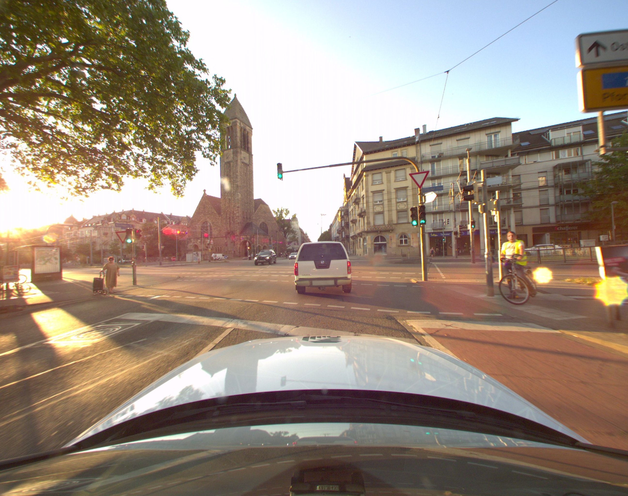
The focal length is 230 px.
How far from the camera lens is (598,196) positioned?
29.3m

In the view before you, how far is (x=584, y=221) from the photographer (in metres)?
33.0

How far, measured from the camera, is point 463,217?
1413 inches

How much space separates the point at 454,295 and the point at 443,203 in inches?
1377

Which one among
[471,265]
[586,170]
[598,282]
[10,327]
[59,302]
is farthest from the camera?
[586,170]

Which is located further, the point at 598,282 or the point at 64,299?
the point at 64,299

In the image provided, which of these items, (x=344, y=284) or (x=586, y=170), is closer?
(x=344, y=284)

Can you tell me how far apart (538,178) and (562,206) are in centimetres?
525

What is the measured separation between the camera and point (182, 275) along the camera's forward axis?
1845 centimetres

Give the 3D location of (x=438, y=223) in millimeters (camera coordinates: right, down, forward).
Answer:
(19026, -3567, 37264)

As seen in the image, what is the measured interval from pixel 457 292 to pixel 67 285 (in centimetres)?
1979

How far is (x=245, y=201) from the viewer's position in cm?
7139

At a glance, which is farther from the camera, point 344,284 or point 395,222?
point 395,222

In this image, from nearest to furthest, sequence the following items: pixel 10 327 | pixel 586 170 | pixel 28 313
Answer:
pixel 10 327
pixel 28 313
pixel 586 170

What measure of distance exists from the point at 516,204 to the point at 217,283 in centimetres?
3993

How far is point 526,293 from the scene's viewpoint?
557cm

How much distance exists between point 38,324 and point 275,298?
227 inches

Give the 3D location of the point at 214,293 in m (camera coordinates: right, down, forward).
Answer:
(-3.85, 1.71, 8.72)

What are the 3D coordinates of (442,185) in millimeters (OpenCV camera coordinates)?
(5134, -2497, 9736)

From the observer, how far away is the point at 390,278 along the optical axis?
11123 mm

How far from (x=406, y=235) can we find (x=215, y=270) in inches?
1183

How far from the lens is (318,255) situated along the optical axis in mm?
7138

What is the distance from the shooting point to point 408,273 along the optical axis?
12789 mm
